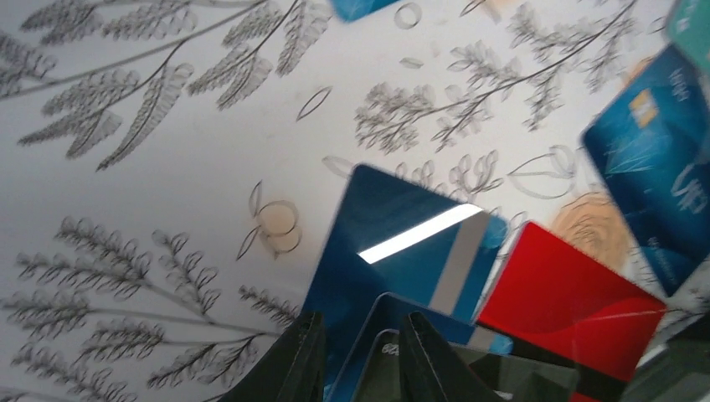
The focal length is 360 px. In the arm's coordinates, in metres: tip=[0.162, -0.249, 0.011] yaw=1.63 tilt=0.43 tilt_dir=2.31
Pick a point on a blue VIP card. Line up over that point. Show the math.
Blue VIP card: at (413, 246)
Spot straight below the gripper: (355, 318)
Offset right in the image ~ 0.018 m
Offset up in the image ~ 0.019 m
Image right, in the arm's axes = (cos(yaw), sin(yaw)) = (cos(1.63), sin(1.63)) = (-0.059, 0.998)
Image up, in the arm's axes = (-sin(yaw), cos(yaw)) = (-0.998, -0.059)
Move = offset right * image right + offset up * image up = 0.018 * (-0.059, 0.998) + 0.019 * (-0.998, -0.059) = (-0.020, 0.017) m
New position = tip + move = (0.162, -0.249) + (-0.020, 0.017) = (0.142, -0.232) m
Length of the move = sqrt((-0.020)**2 + 0.017**2) = 0.026 m
Lined up before moving (within 0.02 m)? 0.026 >= 0.02, so no
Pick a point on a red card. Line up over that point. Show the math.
Red card: at (578, 317)
Spot straight below the gripper: (355, 318)
Offset right in the image ~ 0.085 m
Offset up in the image ~ -0.016 m
Image right, in the arm's axes = (cos(yaw), sin(yaw)) = (cos(1.63), sin(1.63)) = (-0.059, 0.998)
Image up, in the arm's axes = (-sin(yaw), cos(yaw)) = (-0.998, -0.059)
Move = offset right * image right + offset up * image up = 0.085 * (-0.059, 0.998) + (-0.016) * (-0.998, -0.059) = (0.011, 0.086) m
New position = tip + move = (0.162, -0.249) + (0.011, 0.086) = (0.173, -0.163) m
Length of the move = sqrt(0.011**2 + 0.086**2) = 0.087 m
Lined up before moving (within 0.02 m)? 0.087 >= 0.02, so no
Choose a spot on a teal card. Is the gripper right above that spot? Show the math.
Teal card: at (688, 18)
Spot straight below the gripper: (355, 318)
Offset right in the image ~ 0.118 m
Offset up in the image ~ 0.087 m
Image right, in the arm's axes = (cos(yaw), sin(yaw)) = (cos(1.63), sin(1.63)) = (-0.059, 0.998)
Image up, in the arm's axes = (-sin(yaw), cos(yaw)) = (-0.998, -0.059)
Move = offset right * image right + offset up * image up = 0.118 * (-0.059, 0.998) + 0.087 * (-0.998, -0.059) = (-0.094, 0.113) m
New position = tip + move = (0.162, -0.249) + (-0.094, 0.113) = (0.068, -0.136) m
Length of the move = sqrt((-0.094)**2 + 0.113**2) = 0.147 m
Lined up (within 0.02 m)? 0.147 >= 0.02, so no
